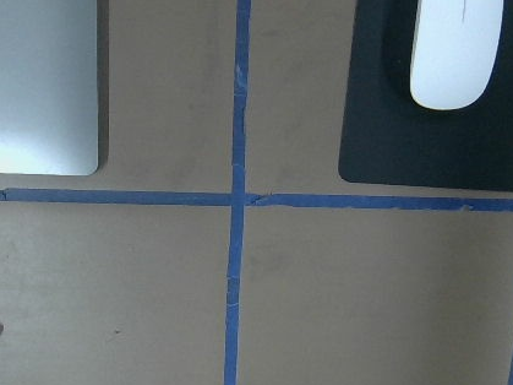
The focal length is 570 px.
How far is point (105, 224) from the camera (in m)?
0.44
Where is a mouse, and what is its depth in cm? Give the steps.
Pixel: (459, 10)
Endpoints: (414, 38), (497, 47)
Span in pixels = √((497 - 414)² + (47 - 38)²) = 83 px
Real span ≈ 5.9 cm
Depth = focal length × real span / span in pixels = 570 × 5.9 / 83 = 40.5 cm
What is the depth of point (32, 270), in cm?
45.0
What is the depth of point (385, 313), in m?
0.46
